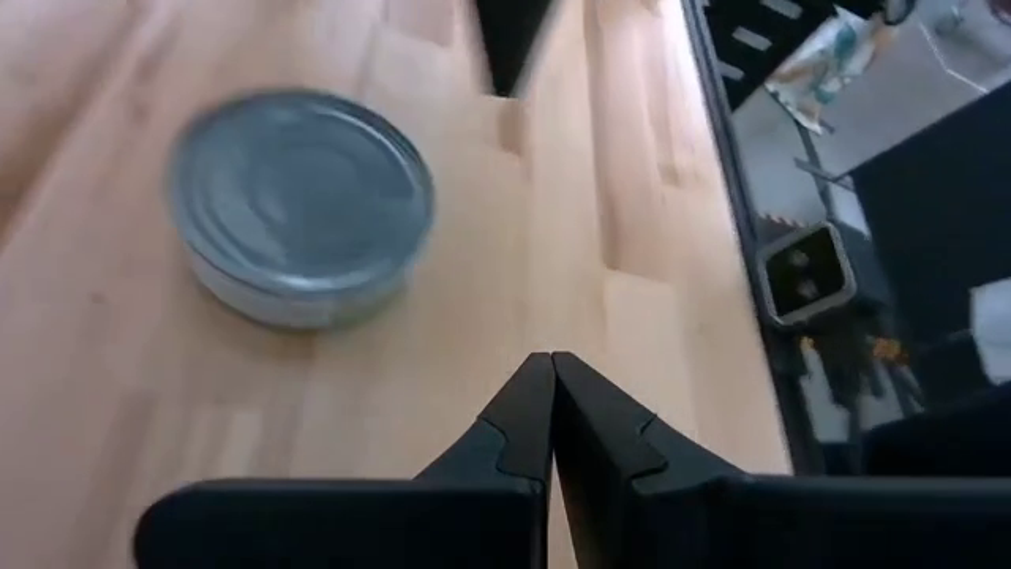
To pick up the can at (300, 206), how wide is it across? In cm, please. 8.2
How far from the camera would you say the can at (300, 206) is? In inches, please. 6.7
